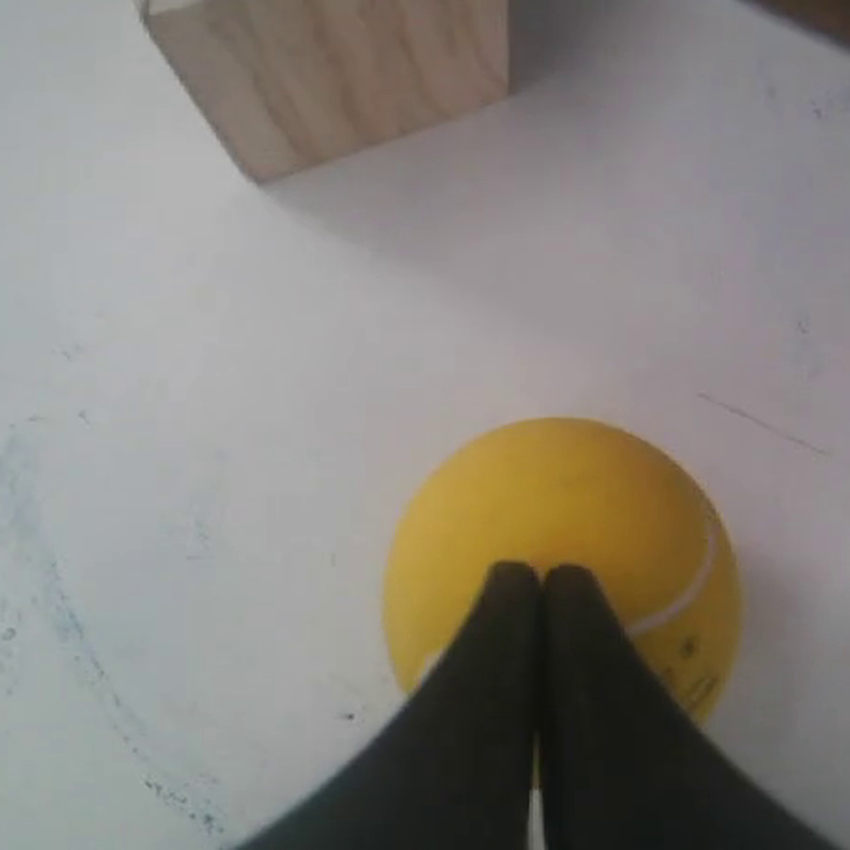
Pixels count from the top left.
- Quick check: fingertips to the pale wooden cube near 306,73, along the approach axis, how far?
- 78 millimetres
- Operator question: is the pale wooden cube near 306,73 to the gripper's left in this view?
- Yep
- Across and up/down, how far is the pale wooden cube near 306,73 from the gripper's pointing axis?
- 42 millimetres to the left; 68 millimetres up
